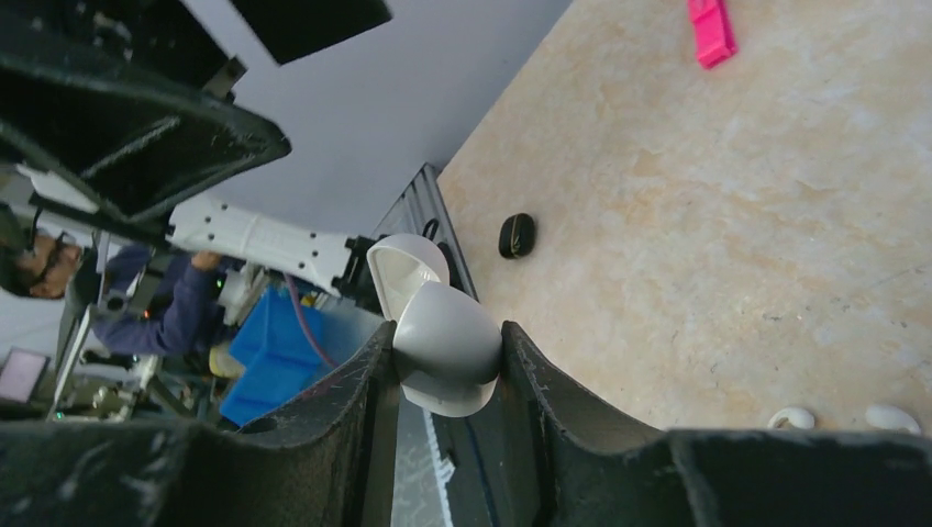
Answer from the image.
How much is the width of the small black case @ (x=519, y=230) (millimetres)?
Side to side, the width of the small black case @ (x=519, y=230) is about 40 mm.

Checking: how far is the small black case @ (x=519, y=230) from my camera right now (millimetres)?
From the viewpoint of this photo, the small black case @ (x=519, y=230) is 533 mm away.

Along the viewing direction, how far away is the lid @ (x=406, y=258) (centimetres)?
Seen from the camera, the lid @ (x=406, y=258) lies at a depth of 14 cm.

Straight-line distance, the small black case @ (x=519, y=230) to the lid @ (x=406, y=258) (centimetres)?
The actual distance between the small black case @ (x=519, y=230) and the lid @ (x=406, y=258) is close to 40 cm.

